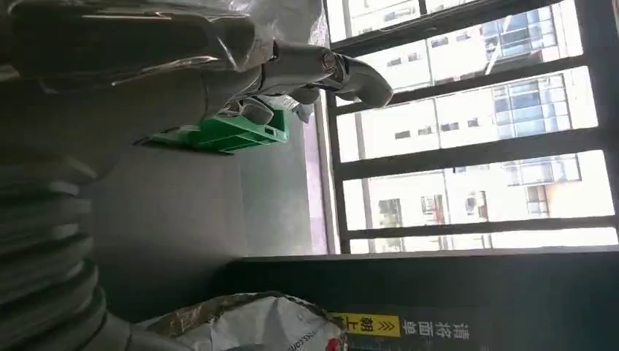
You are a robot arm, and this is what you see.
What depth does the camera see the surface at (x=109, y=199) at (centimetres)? approximately 27.5 centimetres
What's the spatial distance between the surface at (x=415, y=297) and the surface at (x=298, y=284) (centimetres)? approximately 13.7 centimetres
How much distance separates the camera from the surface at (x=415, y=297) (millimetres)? approximately 324 millimetres
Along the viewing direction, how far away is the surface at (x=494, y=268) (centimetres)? approximately 29.9 centimetres
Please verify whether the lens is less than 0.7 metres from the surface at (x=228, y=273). yes
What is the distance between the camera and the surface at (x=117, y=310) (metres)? approximately 0.270 metres
